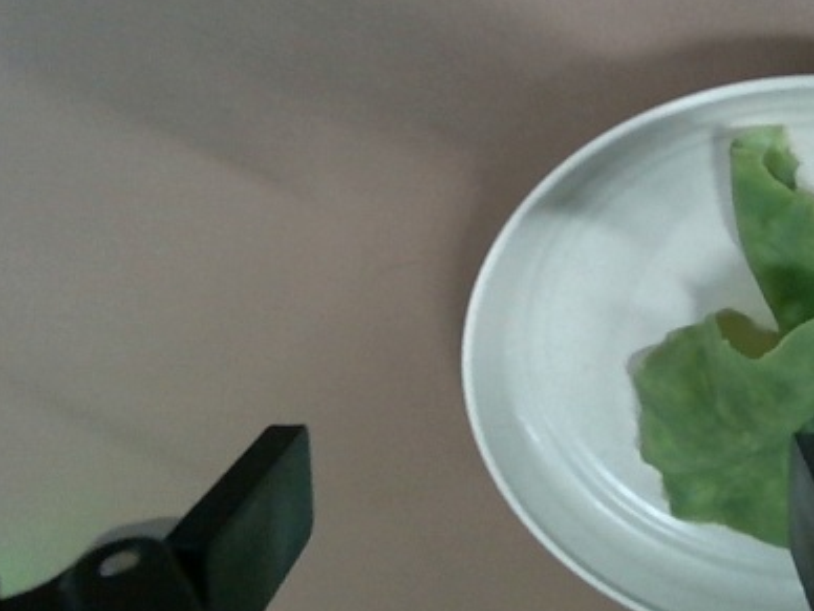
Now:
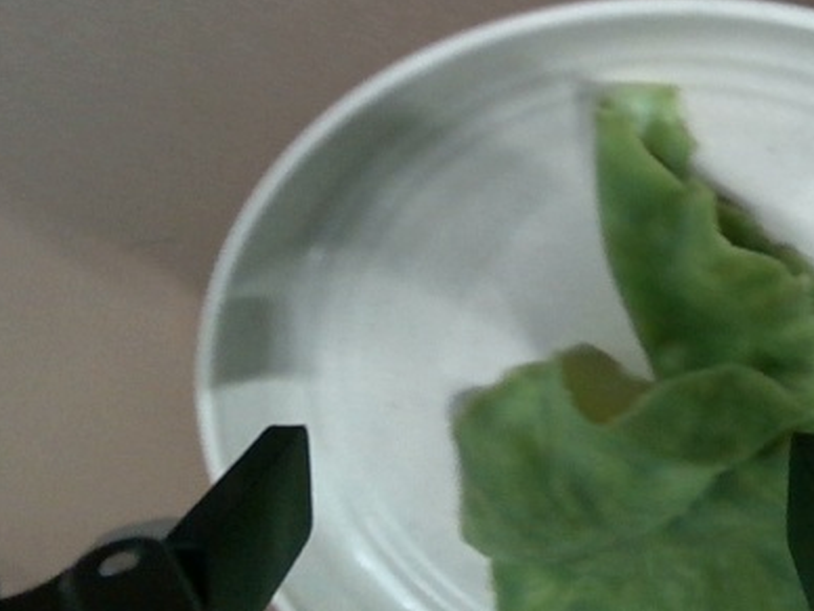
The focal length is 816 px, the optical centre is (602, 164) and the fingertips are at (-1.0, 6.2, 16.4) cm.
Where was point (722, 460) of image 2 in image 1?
out of view
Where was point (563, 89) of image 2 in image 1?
[703, 134]
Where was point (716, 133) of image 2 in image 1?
[812, 153]
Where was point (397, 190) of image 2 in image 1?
[587, 213]
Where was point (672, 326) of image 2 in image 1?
[790, 290]
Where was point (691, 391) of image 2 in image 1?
[813, 332]
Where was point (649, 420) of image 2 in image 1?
[786, 354]
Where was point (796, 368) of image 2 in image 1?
out of view
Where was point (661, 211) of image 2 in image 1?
[780, 211]
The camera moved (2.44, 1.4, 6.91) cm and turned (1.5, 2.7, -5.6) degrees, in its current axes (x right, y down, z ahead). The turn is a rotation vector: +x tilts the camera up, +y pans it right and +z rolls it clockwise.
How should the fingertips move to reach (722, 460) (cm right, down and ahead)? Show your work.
Same point in image 1: out of view, so can't triangulate
Estimated depth ≈ 15.2 cm
Right of the camera = (x - centre x) · depth / focal length = (722 - 602) · 15.2 / 816 = 2.2 cm
Down from the camera = (y - centre y) · depth / focal length = (460 - 164) · 15.2 / 816 = 5.5 cm
Offset = (right, down, depth) - fingertips = (2.2, 5.5, 15.2) - (-1.0, 6.2, 16.4) = (3.2, -0.7, -1.2) cm
Between the fingers? maybe
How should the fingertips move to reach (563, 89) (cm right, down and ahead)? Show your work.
Same point in image 1: (703, 134)
Lens distortion: small
Without the rotation = (703, 134) rotated by (-1.5, -2.7, 5.6) degrees = (666, 164)
Parallax in x = 666 - 563 = 103 px
Pixels from centre = 666 - 602 = 64 px
Depth = (focal length · move right - pixels from centre · move ahead) / parallax = (816 · 2.44 - 64 · 6.91) / 103 = (1991.04 - 442.24) / 103 = 1548.8 / 103 = 15.0 cm
Right of the camera = (x - centre x) · depth / focal length = (563 - 602) · 15.0 / 816 = -0.7 cm
Down from the camera = (y - centre y) · depth / focal length = (89 - 164) · 15.0 / 816 = -1.4 cm
Offset = (right, down, depth) - fingertips = (-0.7, -1.4, 15.0) - (-1.0, 6.2, 16.4) = (0.3, -7.6, -1.4) cm
Between the fingers? no
